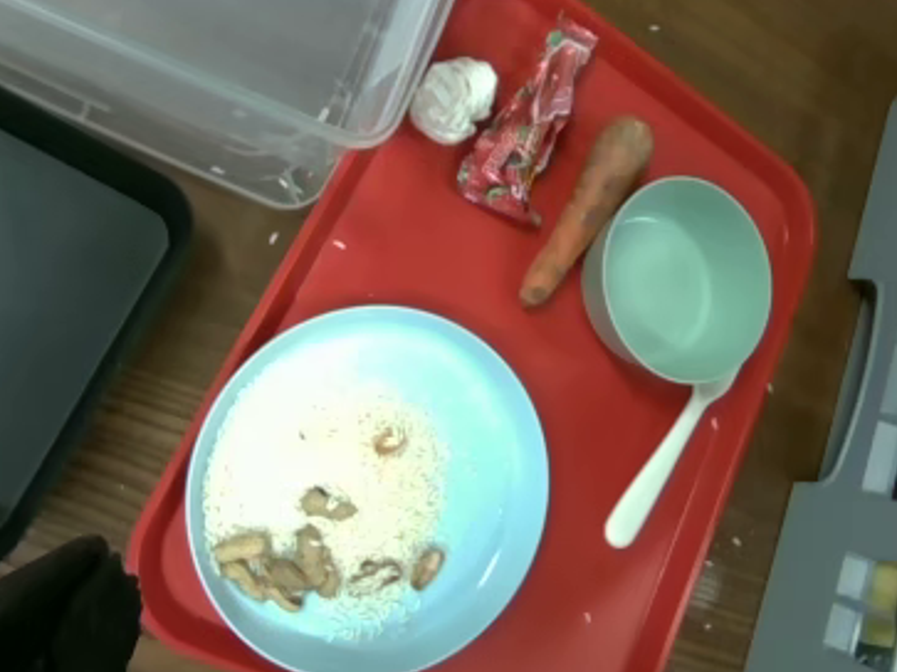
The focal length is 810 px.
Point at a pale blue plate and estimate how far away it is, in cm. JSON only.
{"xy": [386, 344], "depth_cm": 41.7}
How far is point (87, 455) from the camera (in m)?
0.366
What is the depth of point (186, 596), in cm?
37.0
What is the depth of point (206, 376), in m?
0.390
